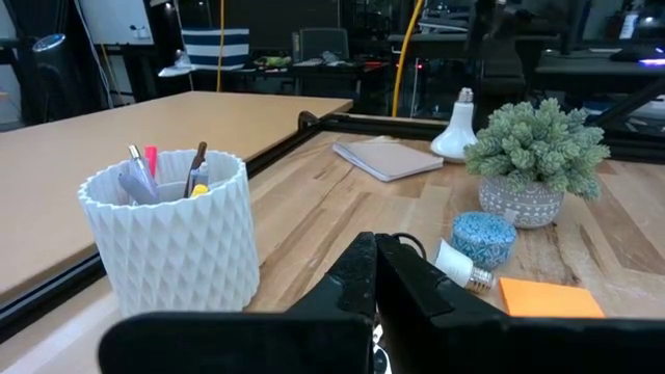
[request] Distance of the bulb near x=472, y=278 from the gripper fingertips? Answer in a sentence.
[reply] The bulb near x=472, y=278 sits 24.2 cm from the gripper's fingertips.
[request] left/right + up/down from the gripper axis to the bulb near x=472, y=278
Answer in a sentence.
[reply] The sideways and vertical offset from the gripper's axis to the bulb near x=472, y=278 is 11.7 cm to the right and 12.8 cm down.
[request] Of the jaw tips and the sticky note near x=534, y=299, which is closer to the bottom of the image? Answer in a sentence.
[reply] The sticky note near x=534, y=299 is closer to the bottom edge than the jaw tips.
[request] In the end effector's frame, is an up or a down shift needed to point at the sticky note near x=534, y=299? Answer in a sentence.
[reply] In the gripper's frame, the vertical direction toward the sticky note near x=534, y=299 is down.
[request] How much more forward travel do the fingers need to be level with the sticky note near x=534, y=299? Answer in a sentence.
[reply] The approach-axis offset between the TCP and the sticky note near x=534, y=299 is 14.9 cm.
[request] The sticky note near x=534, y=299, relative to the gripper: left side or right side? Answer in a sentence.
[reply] The sticky note near x=534, y=299 lies to the gripper's right.
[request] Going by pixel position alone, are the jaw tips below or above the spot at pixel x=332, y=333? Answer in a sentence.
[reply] In the picture, the jaw tips are above the spot at pixel x=332, y=333.
